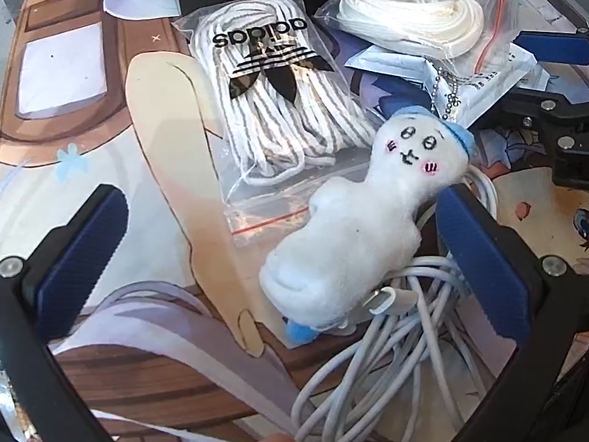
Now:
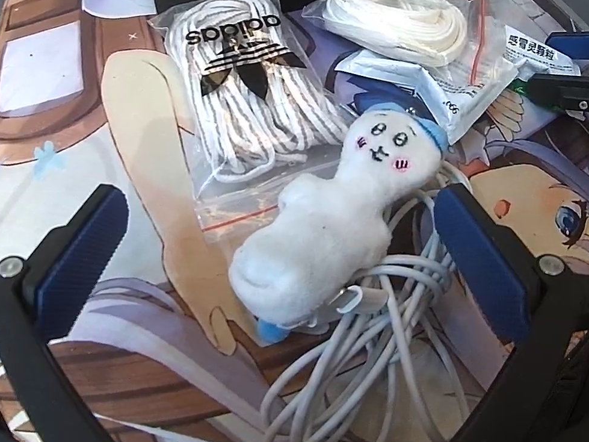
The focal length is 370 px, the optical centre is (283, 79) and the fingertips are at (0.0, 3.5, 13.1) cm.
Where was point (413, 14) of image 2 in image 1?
[424, 6]
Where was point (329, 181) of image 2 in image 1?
[360, 184]
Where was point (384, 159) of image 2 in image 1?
[414, 162]
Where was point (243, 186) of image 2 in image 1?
[273, 189]
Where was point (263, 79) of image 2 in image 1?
[292, 83]
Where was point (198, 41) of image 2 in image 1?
[225, 44]
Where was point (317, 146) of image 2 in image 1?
[346, 149]
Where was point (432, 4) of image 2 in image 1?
out of view
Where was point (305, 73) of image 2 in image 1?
[333, 77]
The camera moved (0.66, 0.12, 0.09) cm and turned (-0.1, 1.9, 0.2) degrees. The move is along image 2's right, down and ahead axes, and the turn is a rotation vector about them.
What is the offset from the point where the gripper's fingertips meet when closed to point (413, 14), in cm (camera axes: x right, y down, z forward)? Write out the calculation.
Same point in image 1: (424, 6)
Lens distortion: small
Without the rotation = (424, 6) rotated by (0.1, -1.9, -0.2) degrees = (410, 6)
Disparity in y = 6 - 14 = -8 px, too small to triangulate
Depth ~ 17.6 cm
Right of the camera ~ 6.5 cm
Down from the camera ~ -3.3 cm
Offset = (right, down, depth) - fingertips = (6.5, -3.3, 17.6) - (0.0, 3.5, 13.1) = (6.5, -6.8, 4.5) cm
Between the fingers? no
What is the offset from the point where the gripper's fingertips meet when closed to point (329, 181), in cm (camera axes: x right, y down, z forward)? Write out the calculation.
Same point in image 1: (360, 184)
Lens distortion: small
Without the rotation = (360, 184) rotated by (0.1, -1.9, -0.2) degrees = (348, 182)
Disparity in x = 348 - 329 = 19 px
Pixels from centre = 348 - 283 = 65 px
Depth = (focal length * move right - pixels from centre * move ahead) / disparity = (370 * 0.66 - 65 * 0.09) / 19 = (244.2 - 5.85) / 19 = 238.35 / 19 = 12.5 cm
Right of the camera = (x - centre x) * depth / focal length = (329 - 283) * 12.5 / 370 = 1.6 cm
Down from the camera = (y - centre y) * depth / focal length = (181 - 79) * 12.5 / 370 = 3.4 cm
Offset = (right, down, depth) - fingertips = (1.6, 3.4, 12.5) - (0.0, 3.5, 13.1) = (1.6, -0.1, -0.6) cm
Between the fingers? yes
